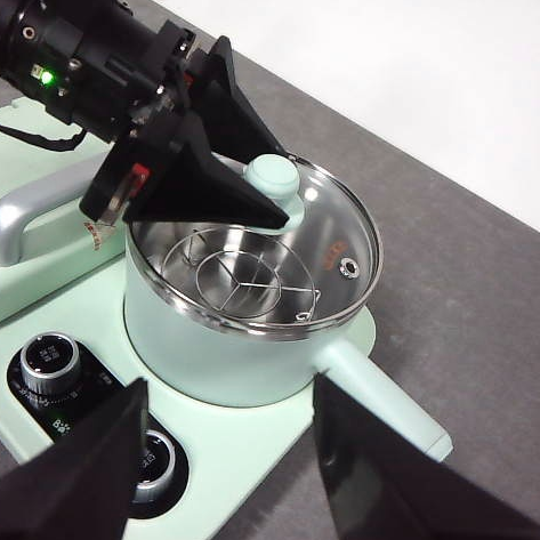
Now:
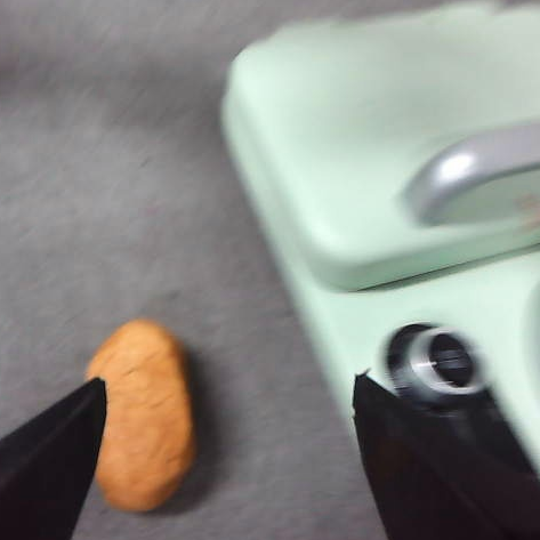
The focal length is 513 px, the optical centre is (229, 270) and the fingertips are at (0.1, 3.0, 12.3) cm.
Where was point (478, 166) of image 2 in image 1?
[22, 208]
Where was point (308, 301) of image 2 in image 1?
out of view
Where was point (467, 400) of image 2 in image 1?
[75, 376]
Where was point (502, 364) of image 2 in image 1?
[106, 344]
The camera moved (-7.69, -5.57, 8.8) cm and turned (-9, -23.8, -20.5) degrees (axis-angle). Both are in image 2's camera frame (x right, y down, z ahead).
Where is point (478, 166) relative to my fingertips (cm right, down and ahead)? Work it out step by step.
In image 1: (22, 208)
Lens distortion: small
Corrected for the turn = (22, 208) rotated by (9, 23.8, 20.5) degrees = (286, 101)
Shift in x = 286 − 478 = -192 px
Pixels from centre = 286 − 229 = 57 px
Depth = (focal length × move right − pixels from centre × move ahead) / shift = (513 × (-7.69) − 57 × 8.8) / (-192) = (-3944.97 − 501.6) / (-192) = -4446.57 / (-192) = 23.2 cm
Right of the camera = (x − centre x) × depth / focal length = (478 − 229) × 23.2 / 513 = 11.3 cm
Down from the camera = (y − centre y) × depth / focal length = (166 − 270) × 23.2 / 513 = -4.7 cm
From the fingertips = (right, down, depth) − fingertips = (11.3, -4.7, 23.2) − (0.1, 3.0, 12.3) = (11.2, -7.7, 10.9) cm
Is that point where the fingertips would close? no
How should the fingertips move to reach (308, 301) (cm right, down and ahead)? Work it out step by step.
In image 1: out of view, so can't triangulate
Estimated depth ≈ 27.3 cm
Right of the camera = (x − centre x) × depth / focal length = (308 − 229) × 27.3 / 513 = 4.2 cm
Down from the camera = (y − centre y) × depth / focal length = (301 − 270) × 27.3 / 513 = 1.6 cm
From the fingertips = (right, down, depth) − fingertips = (4.2, 1.6, 27.3) − (0.1, 3.0, 12.3) = (4.1, -1.4, 15.0) cm
Is that point where the fingertips would close? no
